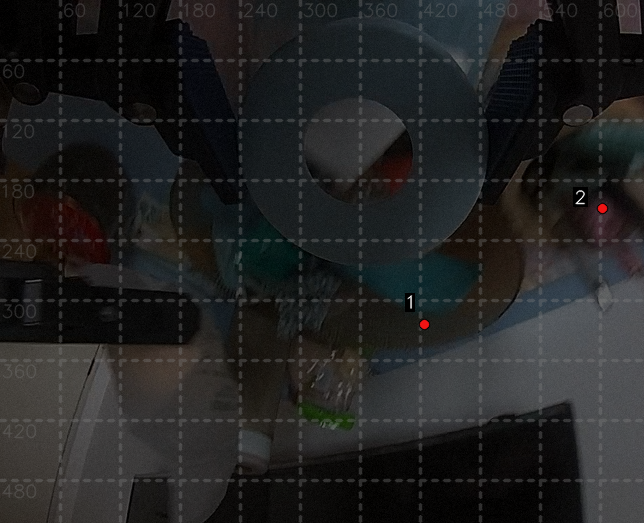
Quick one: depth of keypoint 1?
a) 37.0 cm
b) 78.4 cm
a
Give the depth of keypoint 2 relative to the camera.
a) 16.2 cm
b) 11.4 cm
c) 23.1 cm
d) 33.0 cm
a
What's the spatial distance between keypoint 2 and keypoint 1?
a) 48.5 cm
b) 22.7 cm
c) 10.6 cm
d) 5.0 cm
b
